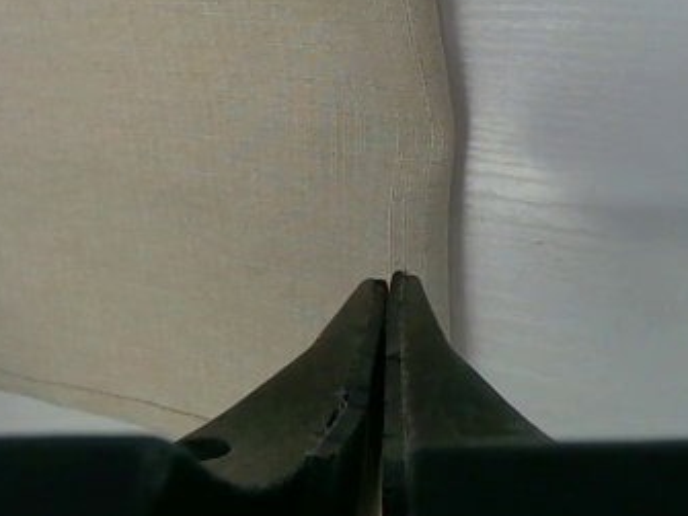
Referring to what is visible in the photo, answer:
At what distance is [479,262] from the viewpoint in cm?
20.0

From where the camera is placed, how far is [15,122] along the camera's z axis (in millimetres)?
248

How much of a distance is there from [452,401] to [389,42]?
0.117 m

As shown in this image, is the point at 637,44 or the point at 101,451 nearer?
the point at 101,451

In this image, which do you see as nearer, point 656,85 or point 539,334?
point 656,85

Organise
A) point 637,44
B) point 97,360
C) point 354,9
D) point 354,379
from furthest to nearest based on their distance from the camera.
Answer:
point 97,360, point 354,9, point 637,44, point 354,379

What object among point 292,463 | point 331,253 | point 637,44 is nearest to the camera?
point 292,463

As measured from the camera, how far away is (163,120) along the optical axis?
0.223 m

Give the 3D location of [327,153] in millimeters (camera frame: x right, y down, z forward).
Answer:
(-4, -26, 204)

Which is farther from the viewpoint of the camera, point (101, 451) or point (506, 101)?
point (506, 101)

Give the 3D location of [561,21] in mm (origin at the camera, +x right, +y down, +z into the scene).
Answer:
(47, -50, 167)

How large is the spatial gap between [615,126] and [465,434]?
113 mm

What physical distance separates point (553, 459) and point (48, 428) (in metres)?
0.298

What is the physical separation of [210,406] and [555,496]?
9.29 inches

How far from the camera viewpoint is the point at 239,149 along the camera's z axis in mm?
216

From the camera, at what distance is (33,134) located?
9.72 inches

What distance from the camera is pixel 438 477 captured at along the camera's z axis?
1.32 inches

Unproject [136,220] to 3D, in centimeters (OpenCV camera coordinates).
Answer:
(-6.0, -1.1, 24.2)

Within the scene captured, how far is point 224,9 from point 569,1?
85 millimetres

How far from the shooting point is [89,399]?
11.23 inches

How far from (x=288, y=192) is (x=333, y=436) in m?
0.140

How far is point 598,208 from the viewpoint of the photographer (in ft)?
0.592

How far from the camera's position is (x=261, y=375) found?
245 mm
